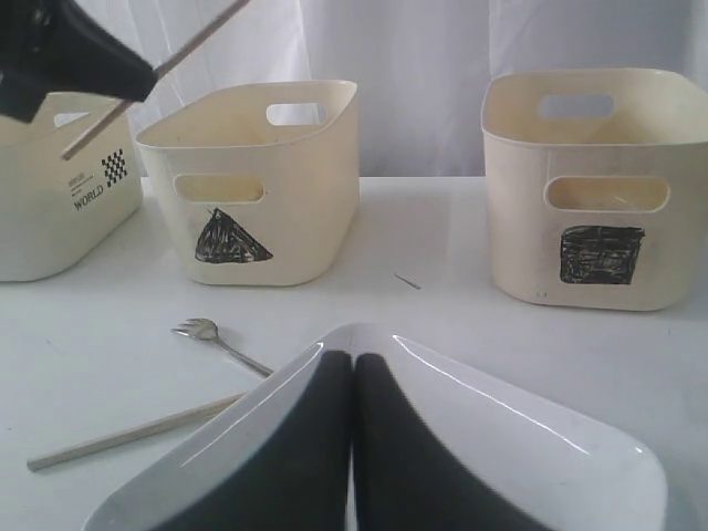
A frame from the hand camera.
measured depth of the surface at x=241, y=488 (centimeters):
7.0
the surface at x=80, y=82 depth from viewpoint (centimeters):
28.8
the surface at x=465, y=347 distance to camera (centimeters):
44.0
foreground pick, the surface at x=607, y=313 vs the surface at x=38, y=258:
surface at x=607, y=313
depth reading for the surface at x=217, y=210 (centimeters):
50.1
